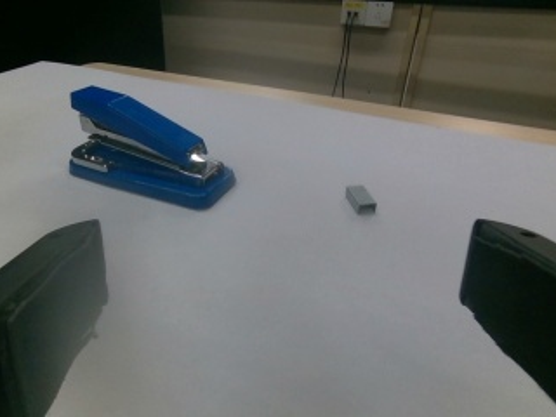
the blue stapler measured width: 5.9 centimeters.
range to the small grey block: 25.8 centimeters.
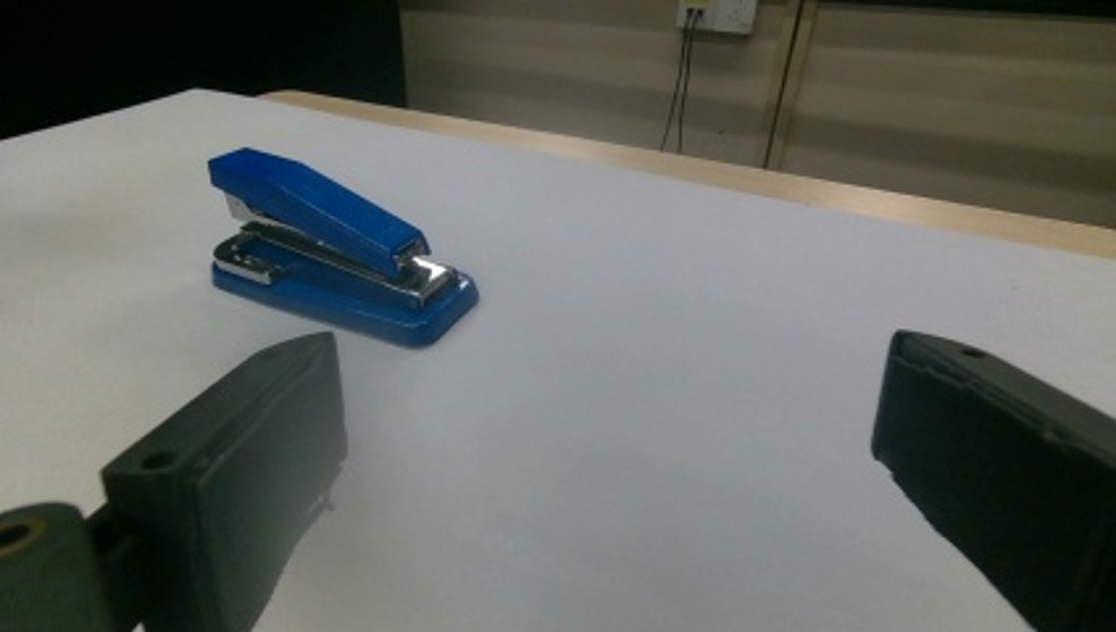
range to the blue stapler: 26.1 centimeters.
